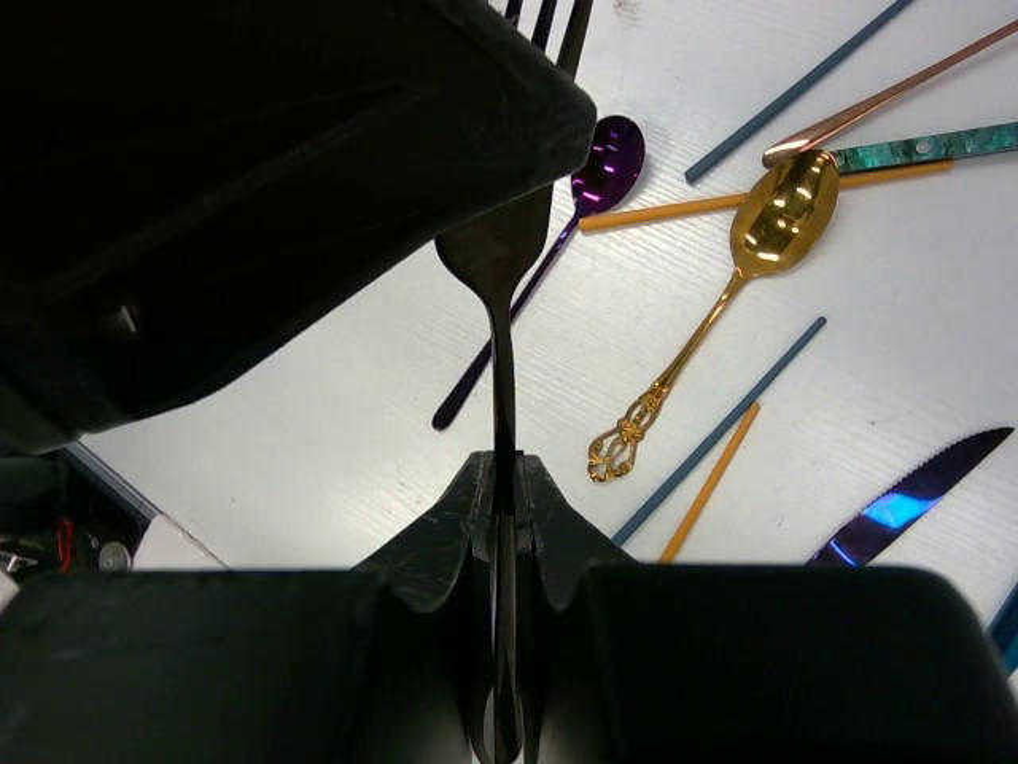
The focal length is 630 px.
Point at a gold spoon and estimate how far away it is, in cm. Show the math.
Pixel: (783, 215)
Edges: (589, 475), (829, 154)
Span in pixels = √((829 - 589)² + (475 - 154)²) = 401 px
Real span ≈ 20.2 cm
Depth = focal length · real span / span in pixels = 630 · 20.2 / 401 = 31.7 cm
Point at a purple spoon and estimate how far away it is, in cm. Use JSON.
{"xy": [610, 174], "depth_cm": 33.9}
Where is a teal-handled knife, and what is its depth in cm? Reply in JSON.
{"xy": [945, 147], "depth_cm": 30.0}
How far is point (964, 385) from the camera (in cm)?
30.0
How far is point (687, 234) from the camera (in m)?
0.345
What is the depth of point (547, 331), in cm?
36.7
